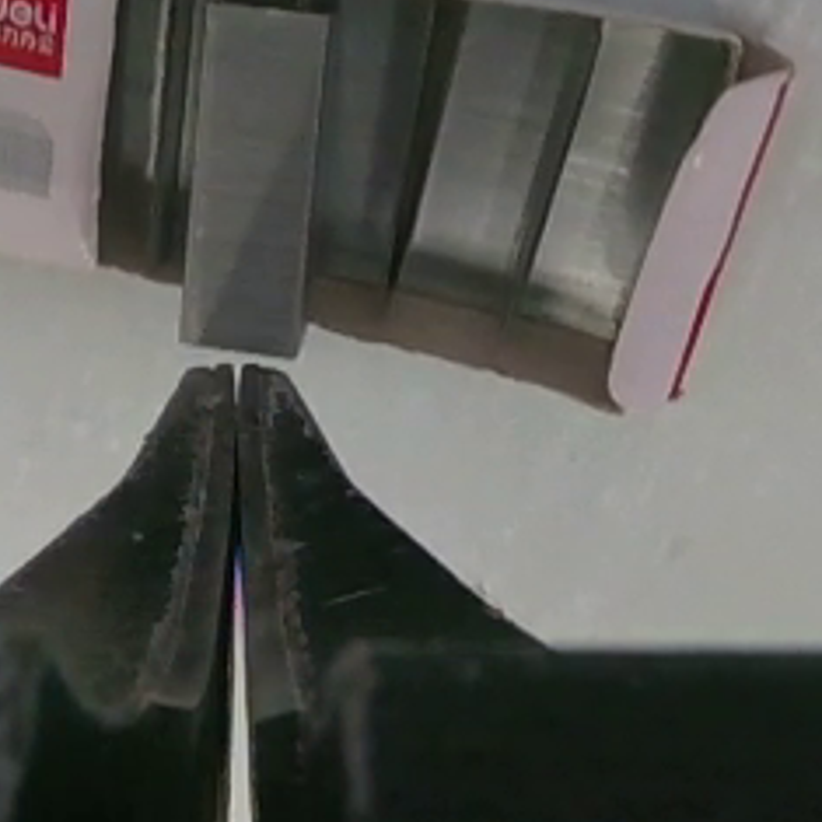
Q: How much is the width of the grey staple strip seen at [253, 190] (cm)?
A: 1.2
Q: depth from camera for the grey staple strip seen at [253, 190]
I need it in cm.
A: 14.1
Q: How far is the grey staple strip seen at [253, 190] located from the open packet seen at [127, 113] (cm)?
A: 1.5
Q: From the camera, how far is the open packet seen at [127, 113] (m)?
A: 0.138
